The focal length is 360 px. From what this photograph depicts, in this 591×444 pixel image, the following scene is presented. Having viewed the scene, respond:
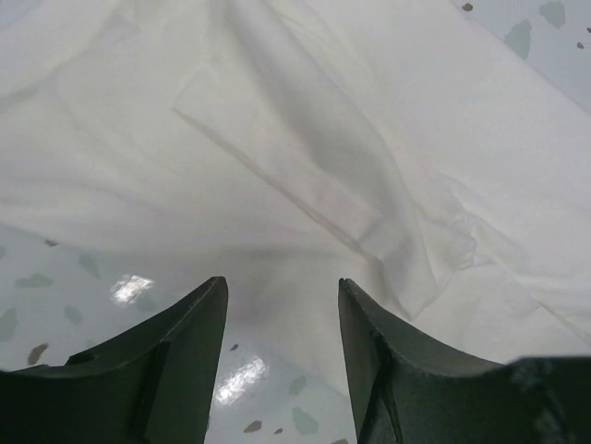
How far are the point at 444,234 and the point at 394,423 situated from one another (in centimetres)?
17.4

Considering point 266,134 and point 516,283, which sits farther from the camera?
point 516,283

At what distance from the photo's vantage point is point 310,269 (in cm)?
21.2

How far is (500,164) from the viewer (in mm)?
223

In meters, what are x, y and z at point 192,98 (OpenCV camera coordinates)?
(-0.059, -0.068, 0.194)

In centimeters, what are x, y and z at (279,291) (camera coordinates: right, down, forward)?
(-1.3, 3.9, 21.1)

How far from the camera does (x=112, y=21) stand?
185 mm

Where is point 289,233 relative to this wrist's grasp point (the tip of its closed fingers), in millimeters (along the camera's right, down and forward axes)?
(1, -19, 60)

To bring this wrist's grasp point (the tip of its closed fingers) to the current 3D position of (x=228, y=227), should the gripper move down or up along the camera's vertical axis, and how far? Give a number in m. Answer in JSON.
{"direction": "up", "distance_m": 0.023}

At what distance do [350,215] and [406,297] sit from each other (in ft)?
0.207

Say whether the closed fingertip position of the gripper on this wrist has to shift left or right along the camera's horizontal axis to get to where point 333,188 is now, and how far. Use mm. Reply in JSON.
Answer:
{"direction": "right", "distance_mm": 27}

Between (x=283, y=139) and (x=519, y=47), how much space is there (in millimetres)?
157

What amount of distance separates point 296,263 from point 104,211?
10.9 centimetres

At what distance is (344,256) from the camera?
0.214 meters

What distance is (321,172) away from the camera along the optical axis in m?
0.208

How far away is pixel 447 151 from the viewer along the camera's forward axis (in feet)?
0.714

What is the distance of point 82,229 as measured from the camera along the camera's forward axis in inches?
7.58

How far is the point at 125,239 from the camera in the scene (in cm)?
19.6

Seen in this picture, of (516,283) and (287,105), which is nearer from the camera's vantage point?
(287,105)

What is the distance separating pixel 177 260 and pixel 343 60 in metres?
0.146

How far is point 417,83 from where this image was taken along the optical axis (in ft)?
0.693

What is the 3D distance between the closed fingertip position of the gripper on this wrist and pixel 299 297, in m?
0.068

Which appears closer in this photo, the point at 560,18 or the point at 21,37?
the point at 21,37

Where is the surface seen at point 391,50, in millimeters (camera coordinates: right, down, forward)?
(52, -101, 207)

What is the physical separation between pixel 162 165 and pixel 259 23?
9.4 cm
